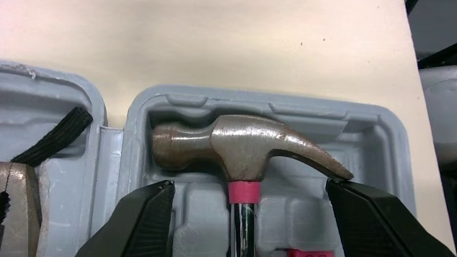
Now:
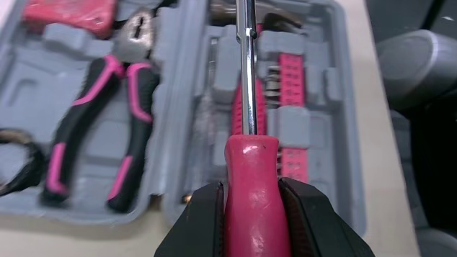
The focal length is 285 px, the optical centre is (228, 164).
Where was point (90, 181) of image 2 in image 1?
out of view
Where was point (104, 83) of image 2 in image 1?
out of view
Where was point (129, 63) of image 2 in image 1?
out of view
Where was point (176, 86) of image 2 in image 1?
out of view
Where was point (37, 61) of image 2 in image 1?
out of view
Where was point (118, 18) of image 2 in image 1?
out of view
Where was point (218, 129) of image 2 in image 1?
out of view
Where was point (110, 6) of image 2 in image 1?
out of view
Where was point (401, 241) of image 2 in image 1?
out of view
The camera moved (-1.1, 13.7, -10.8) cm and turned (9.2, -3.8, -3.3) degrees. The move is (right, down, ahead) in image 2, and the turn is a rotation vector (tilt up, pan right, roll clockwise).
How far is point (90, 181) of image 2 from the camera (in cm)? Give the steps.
Match in image 1: out of view, so can't triangulate
Estimated depth: about 16.8 cm
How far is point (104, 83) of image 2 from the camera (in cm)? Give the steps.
Match in image 1: out of view, so can't triangulate
Estimated depth: about 18.7 cm
